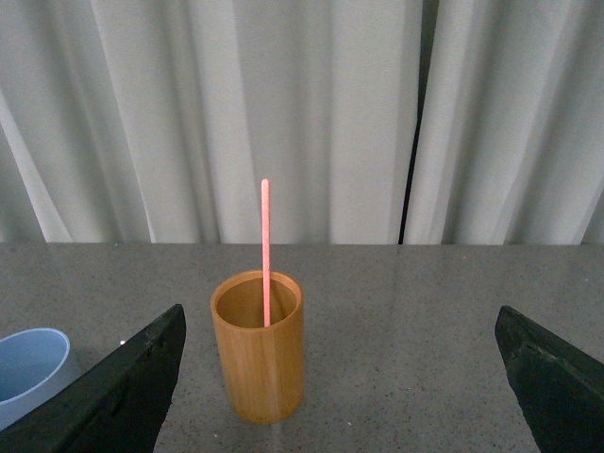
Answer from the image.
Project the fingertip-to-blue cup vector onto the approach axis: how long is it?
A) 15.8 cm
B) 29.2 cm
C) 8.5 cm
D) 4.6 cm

A

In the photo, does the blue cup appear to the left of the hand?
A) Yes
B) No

A

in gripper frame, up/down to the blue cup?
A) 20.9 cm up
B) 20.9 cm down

B

